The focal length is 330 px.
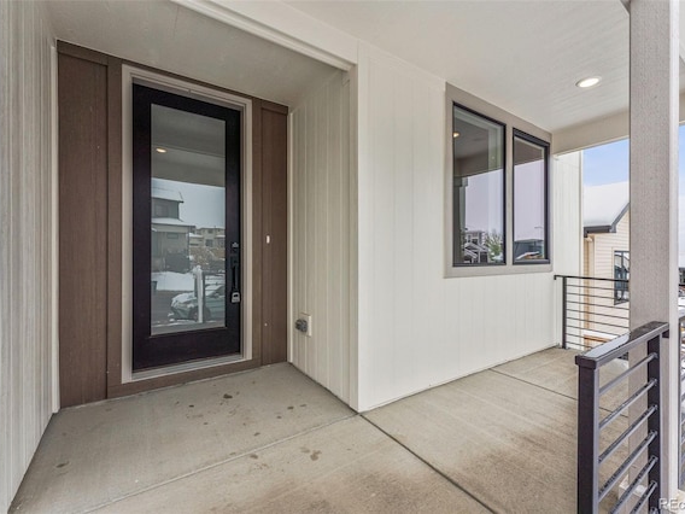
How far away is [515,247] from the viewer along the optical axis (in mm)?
3332

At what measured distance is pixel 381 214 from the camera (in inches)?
91.9

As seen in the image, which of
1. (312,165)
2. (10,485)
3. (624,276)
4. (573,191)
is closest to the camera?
(10,485)

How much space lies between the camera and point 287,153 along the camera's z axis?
3.09 meters

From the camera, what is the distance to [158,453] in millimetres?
1758

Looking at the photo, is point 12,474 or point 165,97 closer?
point 12,474

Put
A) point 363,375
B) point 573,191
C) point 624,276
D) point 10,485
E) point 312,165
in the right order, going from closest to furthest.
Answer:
point 10,485 → point 363,375 → point 312,165 → point 573,191 → point 624,276

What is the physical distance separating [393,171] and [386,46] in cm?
86

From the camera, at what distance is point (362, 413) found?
2.19 m

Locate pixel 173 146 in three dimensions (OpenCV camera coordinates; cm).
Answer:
(-135, -88, 264)

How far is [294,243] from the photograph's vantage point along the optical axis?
3052 millimetres

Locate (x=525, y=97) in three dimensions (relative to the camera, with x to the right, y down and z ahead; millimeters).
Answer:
(1692, -1478, 2972)

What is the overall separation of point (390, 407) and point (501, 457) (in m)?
0.78

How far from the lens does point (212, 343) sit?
2776 mm

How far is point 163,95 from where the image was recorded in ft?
8.36

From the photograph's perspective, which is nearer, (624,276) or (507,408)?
(507,408)

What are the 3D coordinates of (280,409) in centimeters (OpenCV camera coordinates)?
(-42, 103, 222)

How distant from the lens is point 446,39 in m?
2.17

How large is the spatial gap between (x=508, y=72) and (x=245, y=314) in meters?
2.97

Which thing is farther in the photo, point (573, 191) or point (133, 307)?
point (573, 191)

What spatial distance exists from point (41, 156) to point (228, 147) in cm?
125

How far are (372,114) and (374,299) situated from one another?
51.3 inches

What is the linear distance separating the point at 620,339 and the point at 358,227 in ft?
4.83
